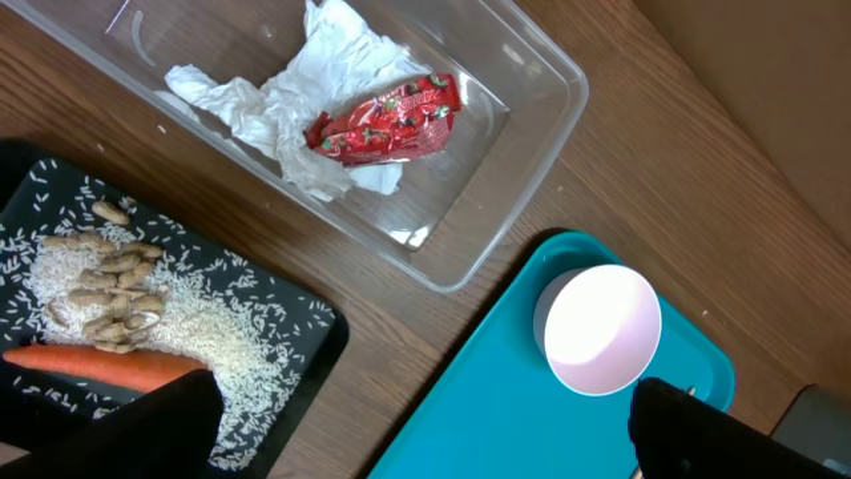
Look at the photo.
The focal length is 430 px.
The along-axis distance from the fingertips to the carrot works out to 17.4cm.
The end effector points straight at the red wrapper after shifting 2.2cm to the left and 0.9cm up.
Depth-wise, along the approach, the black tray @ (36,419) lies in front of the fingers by 15.8cm.
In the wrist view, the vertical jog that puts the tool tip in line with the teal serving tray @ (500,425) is 27.8cm down.
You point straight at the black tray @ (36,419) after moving 29.4cm to the left and 19.0cm down.
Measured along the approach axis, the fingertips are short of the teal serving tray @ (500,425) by 23.1cm.
